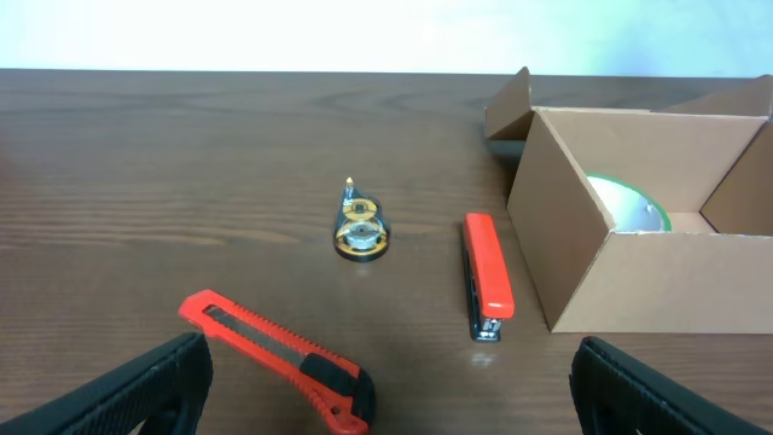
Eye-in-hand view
Straight-line distance, gripper fingertips to the red cutter seen at (x=279, y=364)?
=> 161 mm
